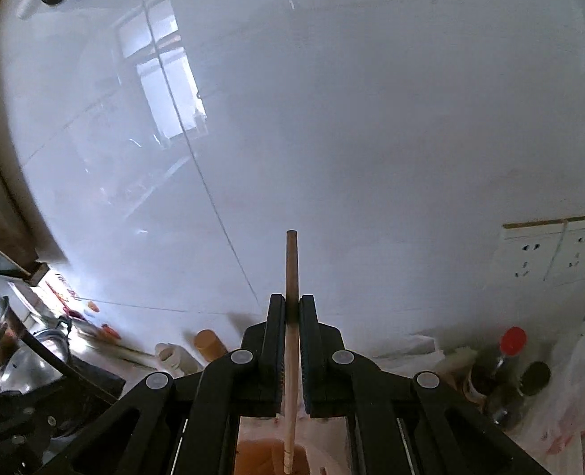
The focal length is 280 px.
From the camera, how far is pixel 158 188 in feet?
0.780

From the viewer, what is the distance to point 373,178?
19.7 centimetres

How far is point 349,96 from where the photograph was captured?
0.535 feet

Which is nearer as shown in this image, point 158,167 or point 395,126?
point 395,126

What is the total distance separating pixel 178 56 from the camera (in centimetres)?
15.8

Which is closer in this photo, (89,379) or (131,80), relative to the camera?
(131,80)

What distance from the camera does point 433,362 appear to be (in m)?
0.266

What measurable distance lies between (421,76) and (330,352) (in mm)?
170

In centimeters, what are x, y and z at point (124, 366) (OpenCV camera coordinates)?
(-42.6, 33.2, 55.2)

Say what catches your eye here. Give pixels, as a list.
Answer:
- holder (258, 469)
- light wooden chopstick (291, 277)

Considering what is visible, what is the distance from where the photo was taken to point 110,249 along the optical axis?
12.34 inches

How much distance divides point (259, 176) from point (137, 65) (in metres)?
0.142

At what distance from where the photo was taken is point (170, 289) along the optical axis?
1.107ft

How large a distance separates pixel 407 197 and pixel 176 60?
0.677ft

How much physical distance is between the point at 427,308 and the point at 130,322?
0.492 metres

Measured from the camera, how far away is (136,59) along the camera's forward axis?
16.1 cm

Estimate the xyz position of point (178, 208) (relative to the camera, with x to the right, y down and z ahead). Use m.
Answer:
(-0.109, -0.027, 0.248)

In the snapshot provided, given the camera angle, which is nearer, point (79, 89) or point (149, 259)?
point (79, 89)
